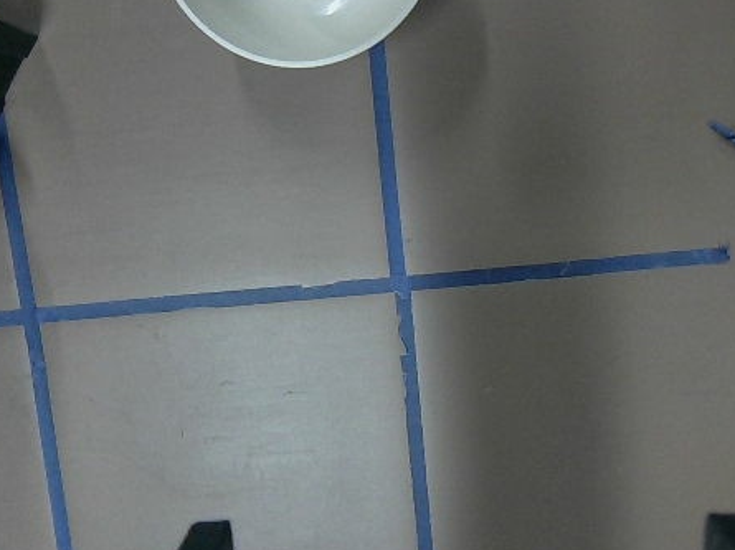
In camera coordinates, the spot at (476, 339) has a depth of 49.1 cm.
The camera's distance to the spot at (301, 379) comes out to 50.3 cm.
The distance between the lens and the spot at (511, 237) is 48.0 cm.
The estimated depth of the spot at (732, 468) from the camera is 49.3 cm.
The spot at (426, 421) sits 50.2 cm from the camera.
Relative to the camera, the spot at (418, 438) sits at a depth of 50.4 cm.
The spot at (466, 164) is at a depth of 47.6 cm.
